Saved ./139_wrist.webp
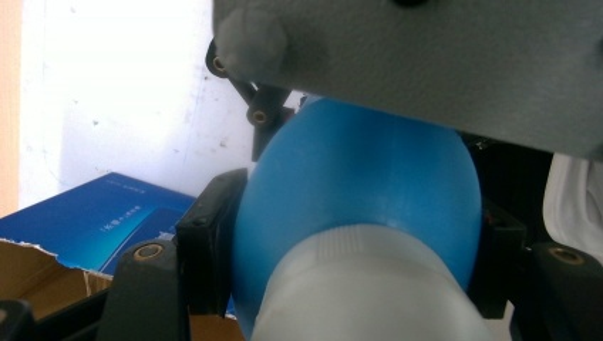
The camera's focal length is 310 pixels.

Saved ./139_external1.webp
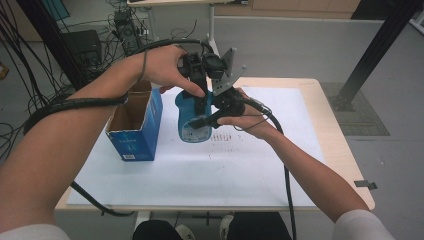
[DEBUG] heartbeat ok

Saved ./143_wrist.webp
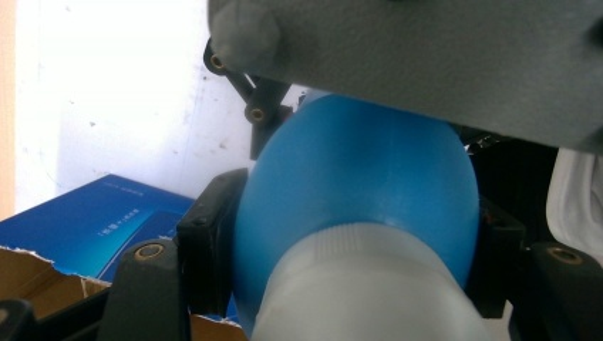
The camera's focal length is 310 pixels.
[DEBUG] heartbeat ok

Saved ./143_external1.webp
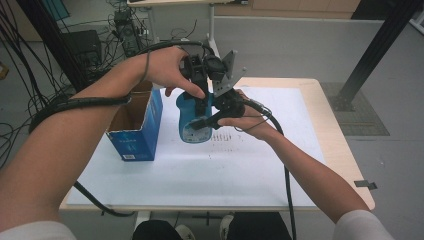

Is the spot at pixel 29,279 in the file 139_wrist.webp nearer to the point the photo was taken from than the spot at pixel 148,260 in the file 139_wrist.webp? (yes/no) no
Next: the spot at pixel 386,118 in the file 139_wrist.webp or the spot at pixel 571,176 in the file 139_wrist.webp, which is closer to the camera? the spot at pixel 386,118 in the file 139_wrist.webp
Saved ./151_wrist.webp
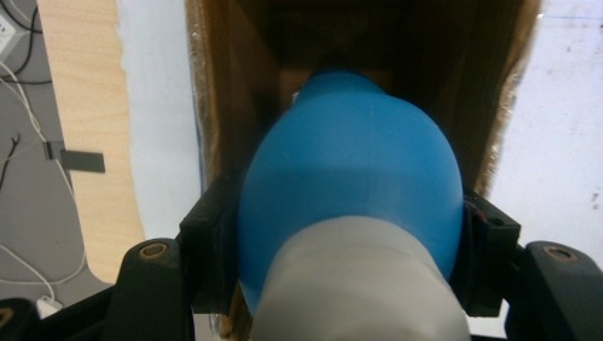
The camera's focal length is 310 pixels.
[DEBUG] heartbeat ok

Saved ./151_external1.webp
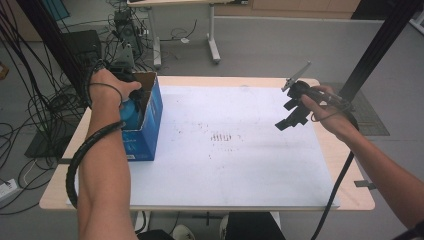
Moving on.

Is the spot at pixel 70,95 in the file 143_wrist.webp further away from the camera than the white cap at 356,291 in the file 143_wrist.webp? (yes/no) yes
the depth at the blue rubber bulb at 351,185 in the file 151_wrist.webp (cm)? 6.7 centimetres
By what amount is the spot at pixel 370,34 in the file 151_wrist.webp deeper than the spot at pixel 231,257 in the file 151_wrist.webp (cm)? 15.8 centimetres
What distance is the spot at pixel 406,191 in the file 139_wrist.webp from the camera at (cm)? 6.6 centimetres
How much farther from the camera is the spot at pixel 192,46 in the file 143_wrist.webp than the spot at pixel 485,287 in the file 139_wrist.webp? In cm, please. 25.0 centimetres
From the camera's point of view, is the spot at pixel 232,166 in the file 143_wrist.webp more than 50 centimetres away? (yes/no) no
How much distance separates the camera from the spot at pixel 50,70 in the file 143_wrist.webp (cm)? 34.3 centimetres
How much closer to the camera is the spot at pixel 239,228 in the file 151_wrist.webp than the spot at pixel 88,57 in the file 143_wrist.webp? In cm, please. 25.7 centimetres
